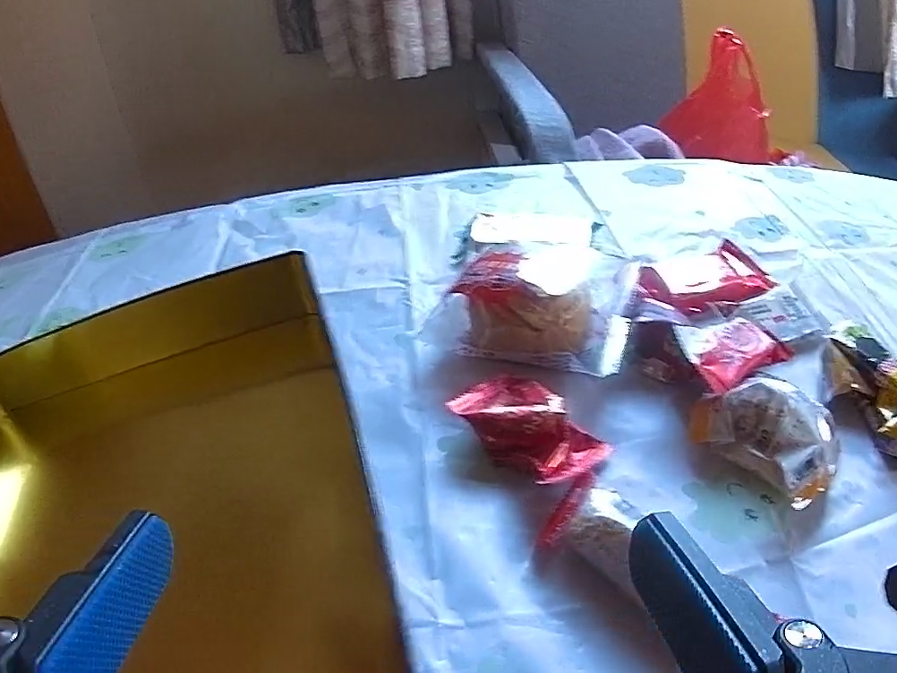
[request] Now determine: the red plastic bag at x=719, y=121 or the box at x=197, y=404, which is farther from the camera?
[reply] The red plastic bag
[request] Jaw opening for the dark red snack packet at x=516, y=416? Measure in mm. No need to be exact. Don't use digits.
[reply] Forty-six millimetres
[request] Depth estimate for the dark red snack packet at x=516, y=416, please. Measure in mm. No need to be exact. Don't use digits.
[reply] Two hundred sixty-five millimetres
